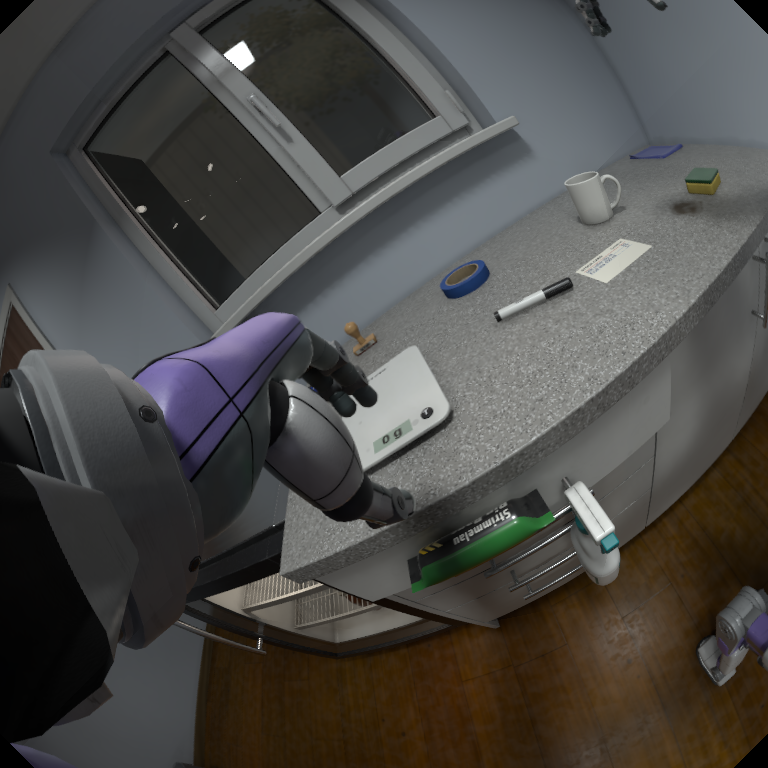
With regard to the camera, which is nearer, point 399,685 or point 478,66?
point 478,66

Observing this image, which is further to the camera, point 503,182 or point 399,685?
point 399,685

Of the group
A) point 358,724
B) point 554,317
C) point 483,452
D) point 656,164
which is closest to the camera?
point 483,452

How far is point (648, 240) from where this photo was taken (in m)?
0.341

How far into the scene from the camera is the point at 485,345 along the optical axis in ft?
1.459

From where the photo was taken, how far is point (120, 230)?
653mm

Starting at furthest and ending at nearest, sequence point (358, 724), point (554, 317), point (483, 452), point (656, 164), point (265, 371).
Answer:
point (358, 724)
point (656, 164)
point (554, 317)
point (483, 452)
point (265, 371)

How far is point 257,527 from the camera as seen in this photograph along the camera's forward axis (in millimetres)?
531

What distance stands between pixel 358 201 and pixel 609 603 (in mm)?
1428

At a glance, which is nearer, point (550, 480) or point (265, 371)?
point (265, 371)

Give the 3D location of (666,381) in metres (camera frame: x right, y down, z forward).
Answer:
(0.364, -0.003, 0.287)

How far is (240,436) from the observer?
64 millimetres

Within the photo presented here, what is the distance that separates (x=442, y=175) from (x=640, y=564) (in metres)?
1.301

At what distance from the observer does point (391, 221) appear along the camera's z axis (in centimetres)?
72.1

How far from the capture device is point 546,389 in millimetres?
314

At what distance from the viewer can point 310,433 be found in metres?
0.089

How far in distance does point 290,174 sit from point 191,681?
2704 millimetres

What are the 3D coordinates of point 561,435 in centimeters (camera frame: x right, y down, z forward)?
(18.4, 5.3, 28.6)

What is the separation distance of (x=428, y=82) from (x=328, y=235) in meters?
0.556

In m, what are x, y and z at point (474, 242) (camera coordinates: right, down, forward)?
(0.246, -0.385, 0.768)

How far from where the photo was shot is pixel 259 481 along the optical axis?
0.664 meters

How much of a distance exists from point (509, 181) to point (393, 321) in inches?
20.48

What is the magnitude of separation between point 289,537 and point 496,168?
0.954 m
